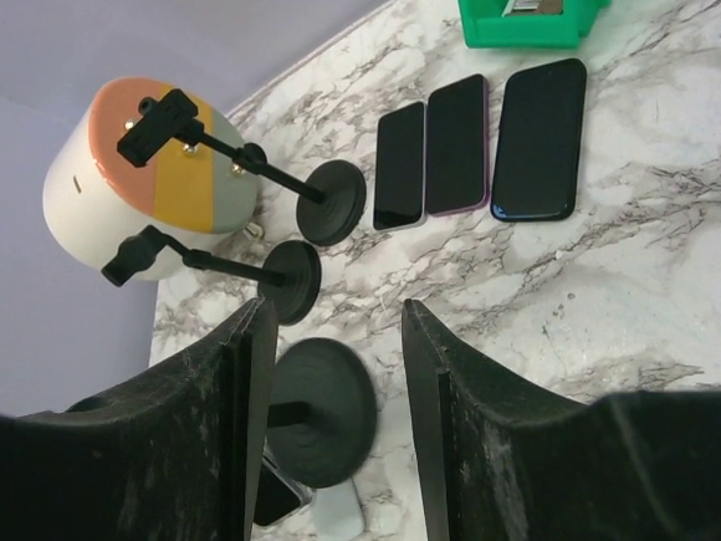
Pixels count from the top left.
Which is closer to the camera if you compare the black pole stand near (331, 204) and the phone near (538, 152)?
Answer:
The phone
Would you mind estimating how wide the phone near (538, 152) is (centimetres)? No need to be exact.
Answer:
About 8 cm
